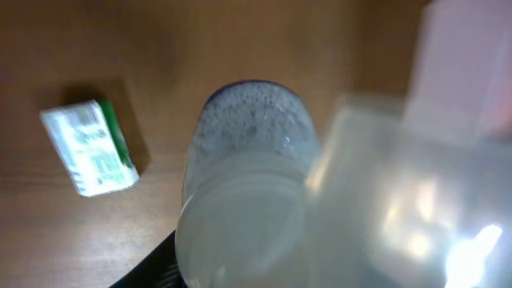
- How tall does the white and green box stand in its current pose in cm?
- 2.8cm
